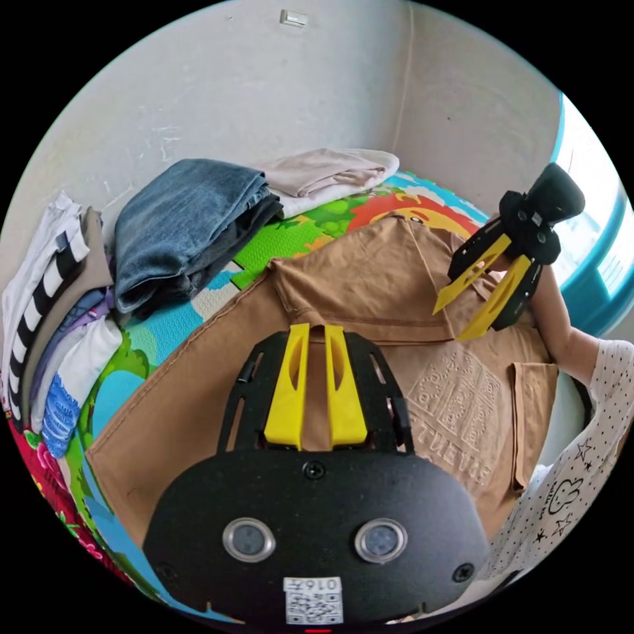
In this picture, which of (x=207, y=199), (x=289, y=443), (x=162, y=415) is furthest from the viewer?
(x=207, y=199)

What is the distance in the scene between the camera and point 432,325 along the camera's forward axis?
25.2 cm

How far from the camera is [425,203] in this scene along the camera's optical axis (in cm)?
45.6

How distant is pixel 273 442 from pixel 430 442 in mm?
220

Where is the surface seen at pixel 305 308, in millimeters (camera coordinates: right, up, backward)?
(-19, 20, -257)

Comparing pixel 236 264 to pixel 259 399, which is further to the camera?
pixel 236 264

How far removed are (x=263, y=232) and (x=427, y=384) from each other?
1.376 feet

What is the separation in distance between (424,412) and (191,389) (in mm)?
311

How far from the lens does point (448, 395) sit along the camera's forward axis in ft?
0.665

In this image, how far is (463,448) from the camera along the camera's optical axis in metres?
0.166

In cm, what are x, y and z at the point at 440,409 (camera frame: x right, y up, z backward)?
(15.8, -11.2, -19.5)

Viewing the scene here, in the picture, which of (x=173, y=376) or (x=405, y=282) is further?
(x=405, y=282)

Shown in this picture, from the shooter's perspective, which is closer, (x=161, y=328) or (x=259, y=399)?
(x=259, y=399)

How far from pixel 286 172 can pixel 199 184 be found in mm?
294

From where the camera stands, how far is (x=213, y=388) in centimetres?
21.6

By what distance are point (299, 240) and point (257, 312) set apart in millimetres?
179

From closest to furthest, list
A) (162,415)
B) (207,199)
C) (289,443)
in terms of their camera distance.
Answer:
(289,443) → (162,415) → (207,199)

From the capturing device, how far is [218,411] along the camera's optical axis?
20.2 cm

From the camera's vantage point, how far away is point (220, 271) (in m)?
0.317

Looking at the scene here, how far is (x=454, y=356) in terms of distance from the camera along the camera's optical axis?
0.228 m

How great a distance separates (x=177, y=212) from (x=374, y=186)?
56.0 cm

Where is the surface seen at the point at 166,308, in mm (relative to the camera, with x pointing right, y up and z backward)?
(-284, 29, -278)

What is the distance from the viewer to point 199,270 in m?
0.282
